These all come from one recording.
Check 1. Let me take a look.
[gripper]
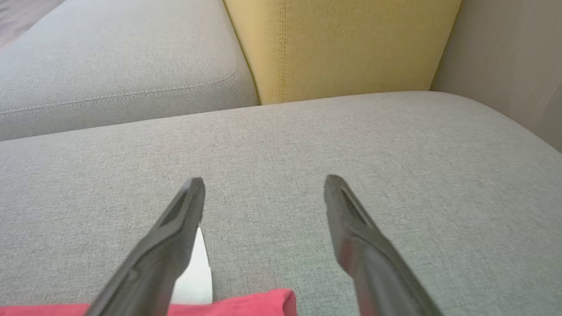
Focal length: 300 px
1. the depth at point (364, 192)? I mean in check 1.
About 10.1 inches.
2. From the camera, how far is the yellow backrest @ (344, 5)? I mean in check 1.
About 16.4 inches.
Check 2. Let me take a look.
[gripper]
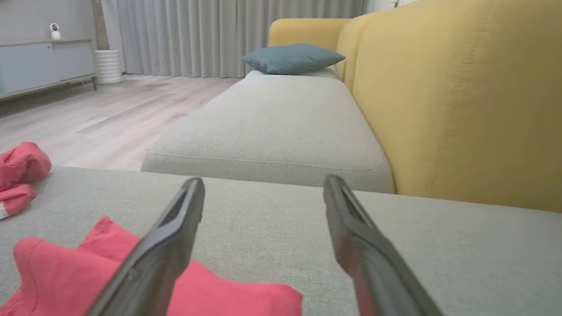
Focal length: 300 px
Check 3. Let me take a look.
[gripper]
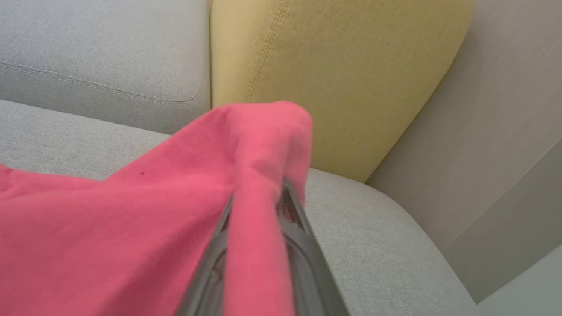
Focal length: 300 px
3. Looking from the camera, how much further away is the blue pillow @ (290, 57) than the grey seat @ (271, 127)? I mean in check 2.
About 37.7 inches.
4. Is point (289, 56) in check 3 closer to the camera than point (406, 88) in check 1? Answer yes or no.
Yes.
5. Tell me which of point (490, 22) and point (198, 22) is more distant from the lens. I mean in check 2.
Point (198, 22).
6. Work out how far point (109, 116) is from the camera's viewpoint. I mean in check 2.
About 80.6 inches.
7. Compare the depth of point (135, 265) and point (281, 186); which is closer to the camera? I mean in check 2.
Point (135, 265).
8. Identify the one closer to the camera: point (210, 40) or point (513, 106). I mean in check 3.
Point (513, 106).
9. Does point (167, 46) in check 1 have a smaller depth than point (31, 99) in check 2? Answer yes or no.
Yes.
